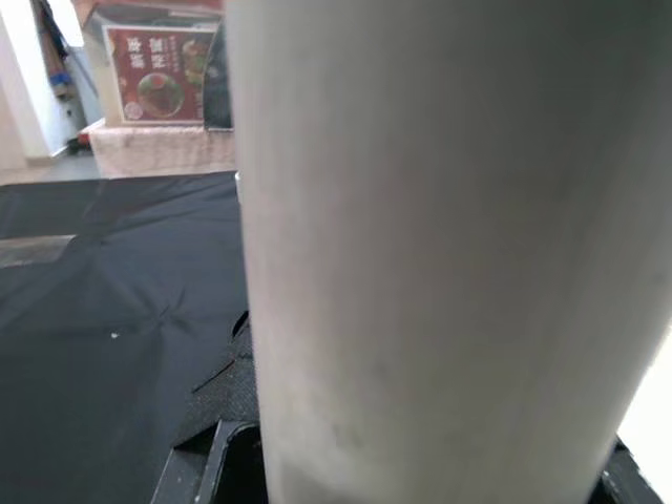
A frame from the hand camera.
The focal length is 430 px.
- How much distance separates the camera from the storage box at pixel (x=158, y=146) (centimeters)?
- Its depth is about 92 cm.
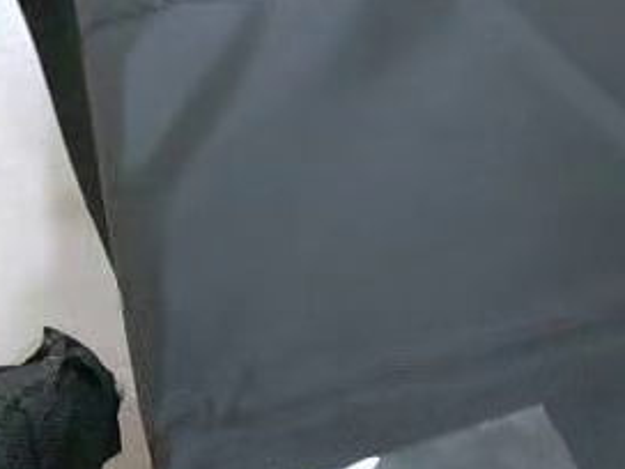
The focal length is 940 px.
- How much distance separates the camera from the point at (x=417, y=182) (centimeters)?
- Its depth is about 26 cm.
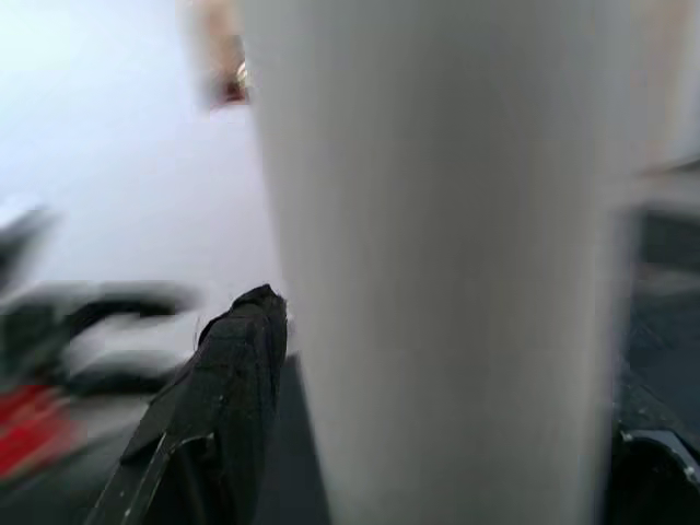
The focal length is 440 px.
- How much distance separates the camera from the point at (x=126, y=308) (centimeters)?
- Its depth is about 29 cm.
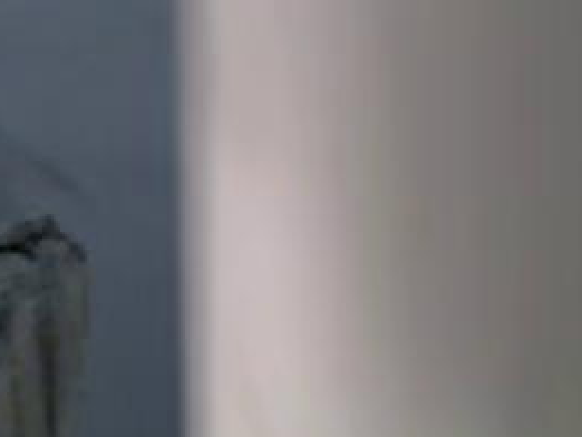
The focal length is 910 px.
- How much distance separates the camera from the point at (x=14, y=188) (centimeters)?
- Its depth is about 30 cm.
